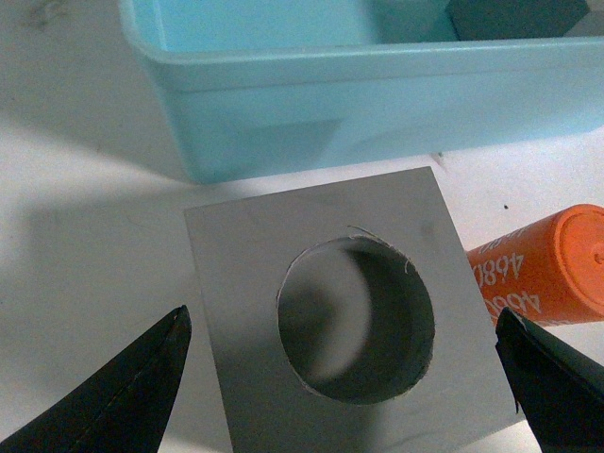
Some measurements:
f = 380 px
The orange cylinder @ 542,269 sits 10 centimeters from the gripper's fingertips.
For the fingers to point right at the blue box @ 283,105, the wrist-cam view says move up.
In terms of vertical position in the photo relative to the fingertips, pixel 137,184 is further up.
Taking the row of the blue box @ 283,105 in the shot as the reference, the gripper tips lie below it.
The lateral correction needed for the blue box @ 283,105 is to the left.
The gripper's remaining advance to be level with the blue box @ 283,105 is 6 centimeters.
